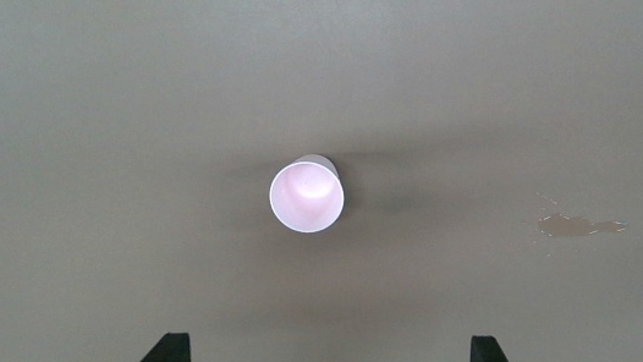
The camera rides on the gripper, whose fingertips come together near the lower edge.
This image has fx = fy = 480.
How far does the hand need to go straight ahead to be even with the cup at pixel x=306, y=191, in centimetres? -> 39.8 centimetres more.
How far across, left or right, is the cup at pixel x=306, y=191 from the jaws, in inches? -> Roughly 2.3 inches left.
